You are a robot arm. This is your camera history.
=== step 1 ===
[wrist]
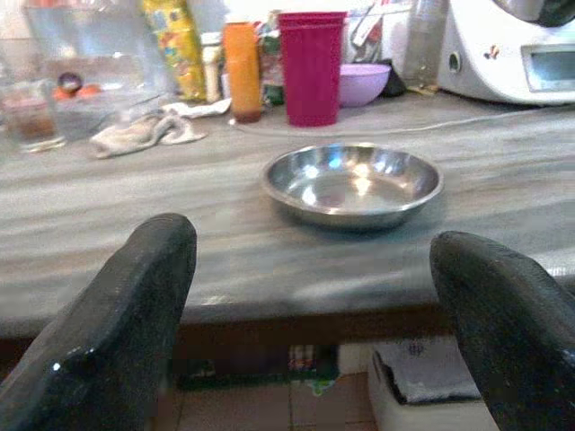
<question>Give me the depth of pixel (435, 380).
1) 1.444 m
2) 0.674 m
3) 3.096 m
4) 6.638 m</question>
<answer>2</answer>
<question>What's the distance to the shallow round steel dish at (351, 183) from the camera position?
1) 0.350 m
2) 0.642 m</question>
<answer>1</answer>
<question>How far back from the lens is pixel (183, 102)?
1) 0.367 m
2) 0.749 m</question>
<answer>2</answer>
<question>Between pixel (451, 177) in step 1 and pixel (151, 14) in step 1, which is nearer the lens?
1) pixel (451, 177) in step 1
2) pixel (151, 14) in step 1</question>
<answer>1</answer>
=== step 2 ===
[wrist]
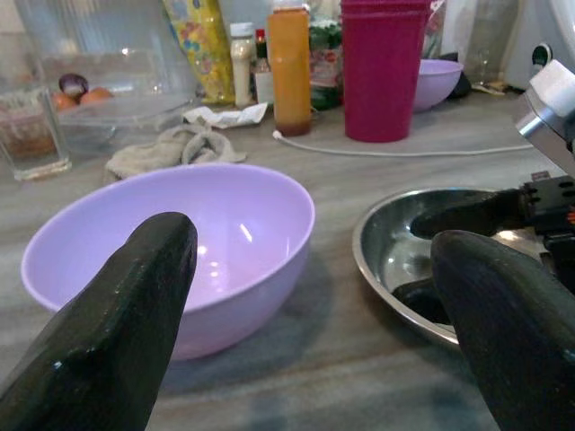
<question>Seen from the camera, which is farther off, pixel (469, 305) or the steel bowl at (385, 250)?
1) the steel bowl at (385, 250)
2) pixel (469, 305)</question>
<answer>1</answer>
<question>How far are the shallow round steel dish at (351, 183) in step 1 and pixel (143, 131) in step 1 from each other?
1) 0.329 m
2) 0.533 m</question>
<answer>1</answer>
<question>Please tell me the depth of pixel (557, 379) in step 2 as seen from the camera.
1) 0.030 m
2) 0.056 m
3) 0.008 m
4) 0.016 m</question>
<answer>2</answer>
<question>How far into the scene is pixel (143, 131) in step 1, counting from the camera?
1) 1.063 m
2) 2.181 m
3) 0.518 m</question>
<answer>3</answer>
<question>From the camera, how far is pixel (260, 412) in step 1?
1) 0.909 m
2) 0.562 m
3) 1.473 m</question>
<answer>1</answer>
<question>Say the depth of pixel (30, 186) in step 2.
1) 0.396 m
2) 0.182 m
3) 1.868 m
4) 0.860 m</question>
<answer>1</answer>
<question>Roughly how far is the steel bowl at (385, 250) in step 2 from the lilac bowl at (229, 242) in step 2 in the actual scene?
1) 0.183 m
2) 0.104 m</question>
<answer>2</answer>
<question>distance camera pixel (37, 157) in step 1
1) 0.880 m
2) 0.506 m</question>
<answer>2</answer>
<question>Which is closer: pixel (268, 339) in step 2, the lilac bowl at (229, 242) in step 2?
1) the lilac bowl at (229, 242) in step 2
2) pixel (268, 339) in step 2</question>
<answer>2</answer>
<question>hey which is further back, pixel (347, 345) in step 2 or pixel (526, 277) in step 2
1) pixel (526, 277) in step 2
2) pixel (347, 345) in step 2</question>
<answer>2</answer>
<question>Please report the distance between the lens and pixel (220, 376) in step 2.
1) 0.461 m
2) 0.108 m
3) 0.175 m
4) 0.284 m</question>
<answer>3</answer>
